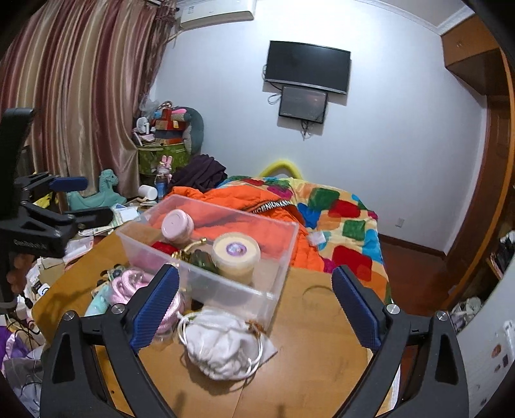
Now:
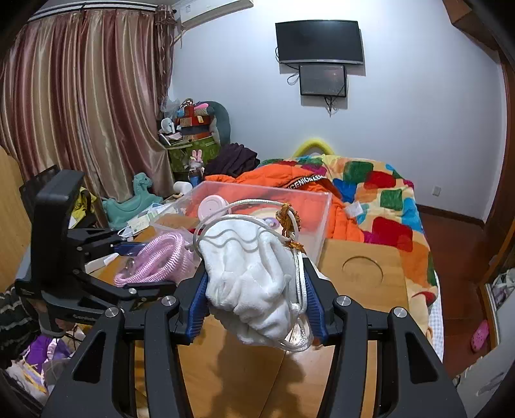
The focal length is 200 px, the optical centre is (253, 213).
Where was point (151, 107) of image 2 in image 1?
[130, 103]
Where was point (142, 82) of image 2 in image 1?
[127, 75]
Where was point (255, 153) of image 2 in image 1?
[224, 168]
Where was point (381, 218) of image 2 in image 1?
[342, 247]
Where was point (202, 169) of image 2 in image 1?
[169, 176]
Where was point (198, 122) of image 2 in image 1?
[173, 127]
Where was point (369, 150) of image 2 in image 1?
[336, 178]
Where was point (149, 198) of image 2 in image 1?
[113, 197]
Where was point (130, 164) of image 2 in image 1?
[100, 159]
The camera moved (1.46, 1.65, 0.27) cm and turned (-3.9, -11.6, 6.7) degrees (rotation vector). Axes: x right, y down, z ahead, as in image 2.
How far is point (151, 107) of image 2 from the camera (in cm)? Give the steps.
Match in image 1: (130, 103)
Lens distortion: too large to triangulate
Depth by eye ~ 167.8 cm
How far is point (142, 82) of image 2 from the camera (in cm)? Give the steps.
Match in image 1: (127, 75)
Lens distortion: too large to triangulate
Depth by eye ~ 145.9 cm
